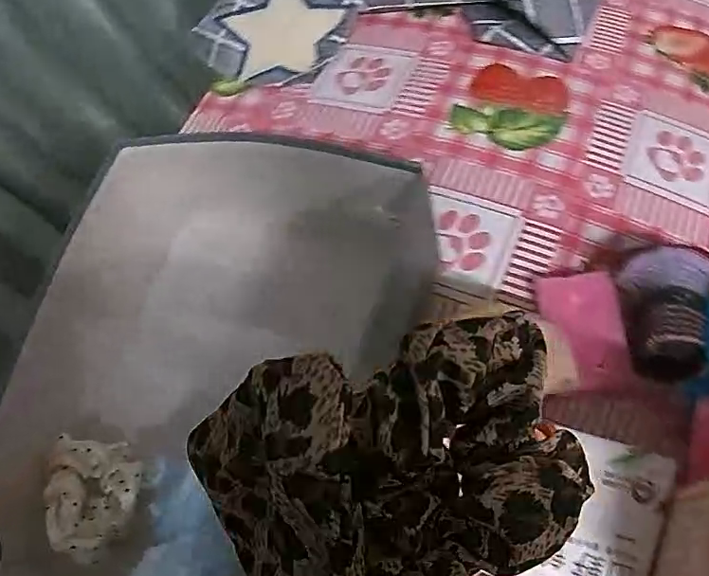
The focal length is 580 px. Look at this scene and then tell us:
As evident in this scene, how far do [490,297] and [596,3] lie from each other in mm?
283

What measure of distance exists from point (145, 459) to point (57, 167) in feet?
2.127

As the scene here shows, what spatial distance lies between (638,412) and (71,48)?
86.8 centimetres

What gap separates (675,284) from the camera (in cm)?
28.0

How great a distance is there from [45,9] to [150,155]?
1.876ft

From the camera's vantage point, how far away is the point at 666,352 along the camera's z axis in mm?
276

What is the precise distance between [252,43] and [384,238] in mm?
305

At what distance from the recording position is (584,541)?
0.726 feet

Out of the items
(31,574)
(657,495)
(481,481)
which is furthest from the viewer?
(31,574)

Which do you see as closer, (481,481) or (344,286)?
(481,481)

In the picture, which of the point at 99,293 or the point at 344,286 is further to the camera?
the point at 99,293

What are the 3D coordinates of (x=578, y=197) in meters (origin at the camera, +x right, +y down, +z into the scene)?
(0.146, -0.066, 0.367)

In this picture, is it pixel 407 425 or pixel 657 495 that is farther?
pixel 657 495

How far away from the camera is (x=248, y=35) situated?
0.482 metres

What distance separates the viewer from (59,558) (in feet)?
0.943

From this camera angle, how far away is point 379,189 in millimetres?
288

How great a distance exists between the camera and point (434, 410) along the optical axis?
0.323ft

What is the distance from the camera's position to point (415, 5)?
1.521 ft

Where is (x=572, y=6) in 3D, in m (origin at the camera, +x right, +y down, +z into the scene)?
(0.166, -0.234, 0.403)

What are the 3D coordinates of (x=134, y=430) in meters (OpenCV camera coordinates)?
(-0.140, 0.085, 0.343)

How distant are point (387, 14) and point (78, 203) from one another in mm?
602

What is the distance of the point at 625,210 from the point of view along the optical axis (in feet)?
1.168

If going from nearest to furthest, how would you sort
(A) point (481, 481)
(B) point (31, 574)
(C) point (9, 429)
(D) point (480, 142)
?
1. (A) point (481, 481)
2. (B) point (31, 574)
3. (C) point (9, 429)
4. (D) point (480, 142)
